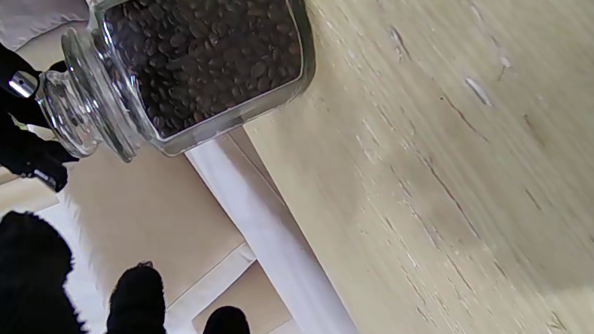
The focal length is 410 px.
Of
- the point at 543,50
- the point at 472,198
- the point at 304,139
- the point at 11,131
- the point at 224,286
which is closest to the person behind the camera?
the point at 543,50

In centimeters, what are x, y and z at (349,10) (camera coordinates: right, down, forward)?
(2.8, -8.8, 24.9)

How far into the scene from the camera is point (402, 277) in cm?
34.4

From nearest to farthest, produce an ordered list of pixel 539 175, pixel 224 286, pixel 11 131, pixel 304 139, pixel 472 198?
pixel 539 175, pixel 472 198, pixel 11 131, pixel 304 139, pixel 224 286

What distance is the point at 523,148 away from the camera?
0.180 m

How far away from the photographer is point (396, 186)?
0.953ft

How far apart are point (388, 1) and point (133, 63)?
140 millimetres

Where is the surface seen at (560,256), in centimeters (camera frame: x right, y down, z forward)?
(10.7, 3.8, 18.6)

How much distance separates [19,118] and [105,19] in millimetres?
108

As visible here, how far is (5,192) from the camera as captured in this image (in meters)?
0.584

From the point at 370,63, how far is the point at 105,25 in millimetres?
154

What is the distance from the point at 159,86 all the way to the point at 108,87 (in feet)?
0.099

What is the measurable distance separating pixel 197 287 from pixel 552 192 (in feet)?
1.445

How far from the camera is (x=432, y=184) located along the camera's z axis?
251 millimetres

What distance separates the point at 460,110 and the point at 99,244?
1.677 feet

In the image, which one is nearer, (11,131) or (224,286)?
(11,131)

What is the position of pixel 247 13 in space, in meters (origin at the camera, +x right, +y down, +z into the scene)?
(-0.031, -0.093, 0.257)

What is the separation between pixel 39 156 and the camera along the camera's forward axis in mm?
268

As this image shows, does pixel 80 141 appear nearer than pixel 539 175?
No

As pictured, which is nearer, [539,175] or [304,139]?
[539,175]

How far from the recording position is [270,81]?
10.71 inches

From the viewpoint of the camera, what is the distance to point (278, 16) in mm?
264

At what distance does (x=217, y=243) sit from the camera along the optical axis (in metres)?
0.563
